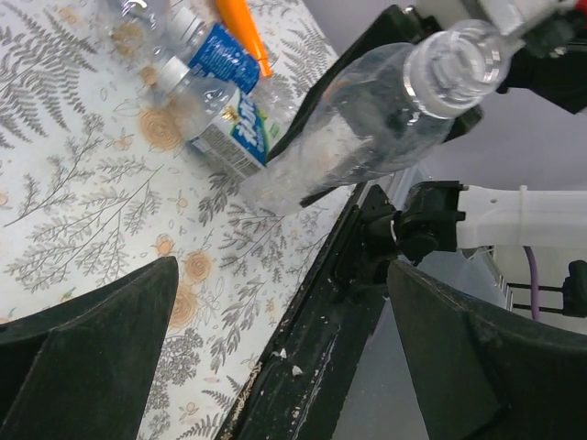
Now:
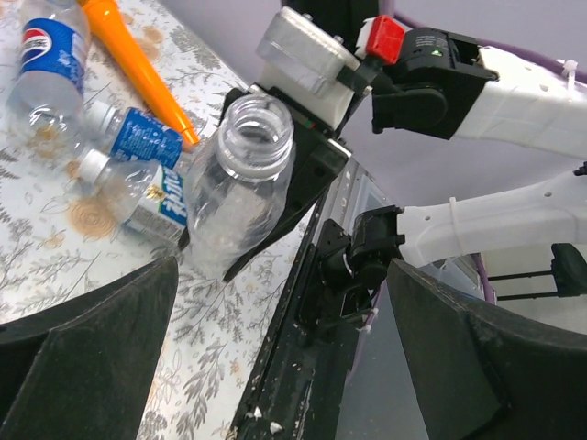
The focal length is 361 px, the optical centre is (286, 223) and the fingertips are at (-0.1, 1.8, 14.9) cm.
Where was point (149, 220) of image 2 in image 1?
[218, 141]
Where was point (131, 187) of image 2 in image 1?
[208, 103]
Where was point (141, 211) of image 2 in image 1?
[213, 130]
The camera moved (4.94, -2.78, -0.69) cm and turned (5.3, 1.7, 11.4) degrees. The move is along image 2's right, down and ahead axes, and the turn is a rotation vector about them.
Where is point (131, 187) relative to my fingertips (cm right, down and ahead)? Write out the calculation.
In image 1: (208, 103)
Lens distortion: small
Corrected for the turn = (208, 103) rotated by (-5.3, -1.7, -11.4) degrees = (180, 156)
Disparity in x = 180 - 131 = 49 px
Pixels from centre = 180 - 286 = -106 px
Depth = (focal length · move right - pixels from centre · move ahead) / disparity = (361 · 4.94 - (-106) · (-0.69)) / 49 = (1783.34 - 73.14) / 49 = 1710.2 / 49 = 34.9 cm
Right of the camera = (x - centre x) · depth / focal length = (131 - 286) · 34.9 / 361 = -15.0 cm
Down from the camera = (y - centre y) · depth / focal length = (187 - 223) · 34.9 / 361 = -3.5 cm
Offset = (right, down, depth) - fingertips = (-15.0, -3.5, 34.9) - (-0.1, 1.8, 14.9) = (-14.9, -5.3, 20.0) cm
Would closing now pinch that exact spot? no
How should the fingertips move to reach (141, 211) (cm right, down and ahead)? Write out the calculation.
In image 1: (213, 130)
Lens distortion: small
Corrected for the turn = (213, 130) rotated by (-5.3, -1.7, -11.4) degrees = (190, 181)
Disparity in x = 190 - 141 = 49 px
Pixels from centre = 190 - 286 = -96 px
Depth = (focal length · move right - pixels from centre · move ahead) / disparity = (361 · 4.94 - (-96) · (-0.69)) / 49 = (1783.34 - 66.24) / 49 = 1717.1 / 49 = 35.0 cm
Right of the camera = (x - centre x) · depth / focal length = (141 - 286) · 35.0 / 361 = -14.1 cm
Down from the camera = (y - centre y) · depth / focal length = (211 - 223) · 35.0 / 361 = -1.2 cm
Offset = (right, down, depth) - fingertips = (-14.1, -1.2, 35.0) - (-0.1, 1.8, 14.9) = (-14.0, -3.0, 20.1) cm
Would closing now pinch that exact spot? no
